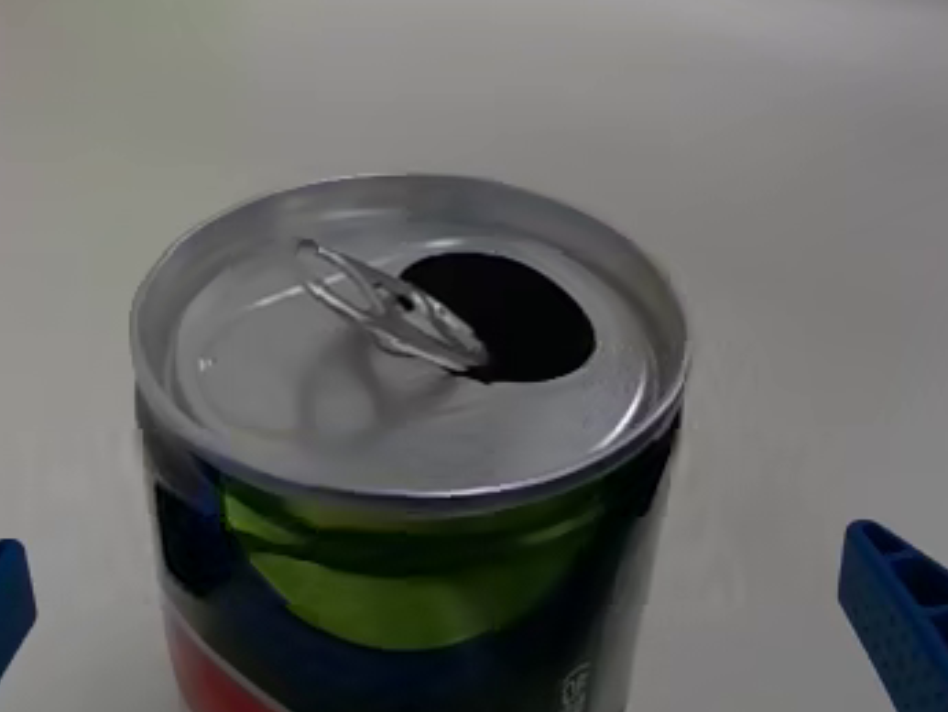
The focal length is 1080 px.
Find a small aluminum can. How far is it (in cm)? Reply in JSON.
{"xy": [410, 622], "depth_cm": 9.1}
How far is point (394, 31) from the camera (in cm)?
45.7
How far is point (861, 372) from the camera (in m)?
0.268
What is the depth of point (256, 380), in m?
0.097
